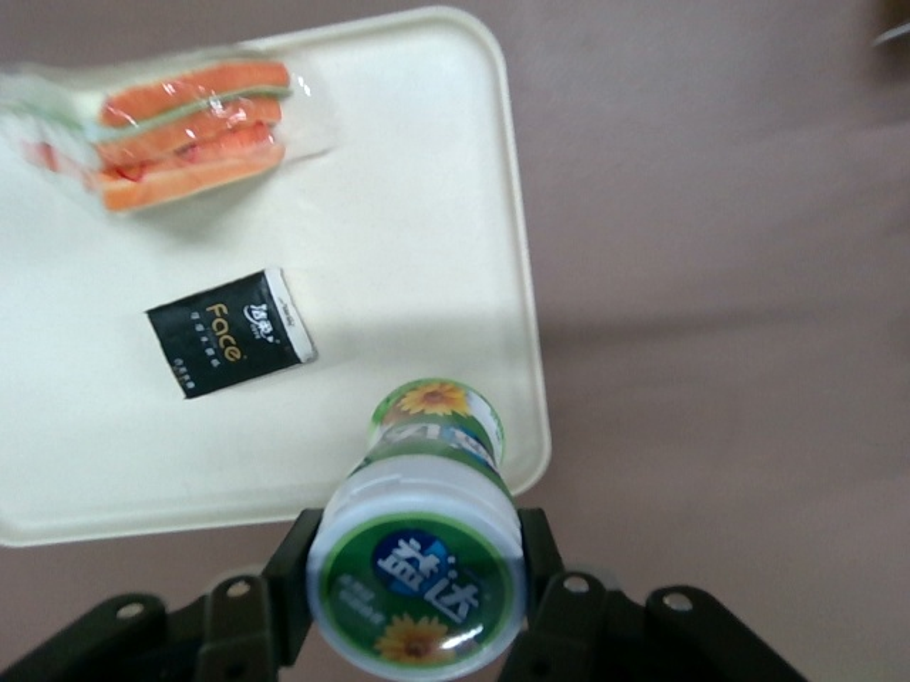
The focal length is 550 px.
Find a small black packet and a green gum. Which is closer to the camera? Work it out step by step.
Small black packet: pixel (229, 348), depth ≈ 29.5 cm
Green gum: pixel (420, 561), depth ≈ 12.6 cm
Comparison: 12.6 < 29.5
Answer: green gum
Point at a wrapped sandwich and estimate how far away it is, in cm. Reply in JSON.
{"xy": [172, 120], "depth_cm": 22.4}
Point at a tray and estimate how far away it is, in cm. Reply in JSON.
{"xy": [414, 158], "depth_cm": 29.4}
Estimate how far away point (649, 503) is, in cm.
33.5
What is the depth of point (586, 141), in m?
0.288
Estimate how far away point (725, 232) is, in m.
0.294
